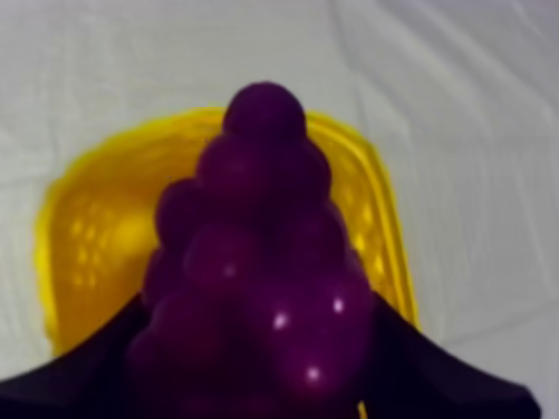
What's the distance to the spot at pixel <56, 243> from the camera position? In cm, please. approximately 17.5 centimetres
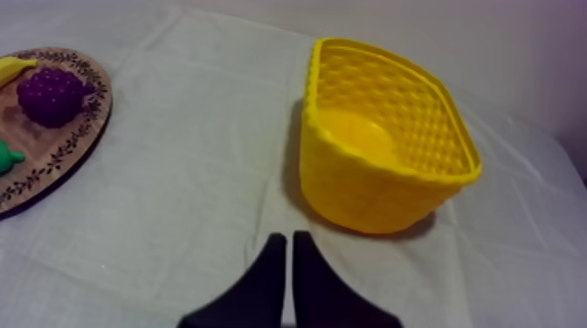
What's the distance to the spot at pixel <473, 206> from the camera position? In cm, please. approximately 41.3 centimetres
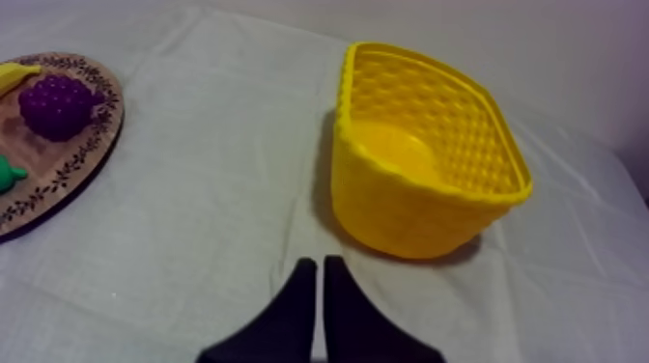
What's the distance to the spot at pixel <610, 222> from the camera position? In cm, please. approximately 48.9 centimetres
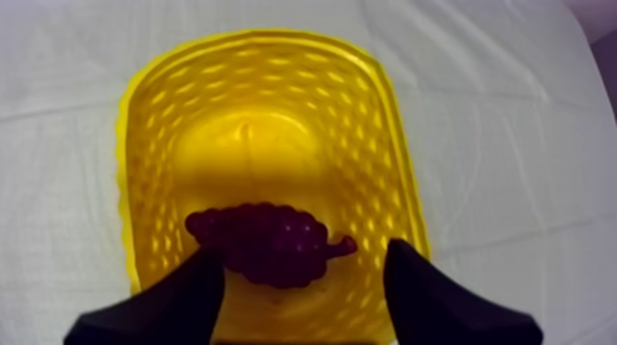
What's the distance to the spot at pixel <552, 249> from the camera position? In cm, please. approximately 35.9 centimetres
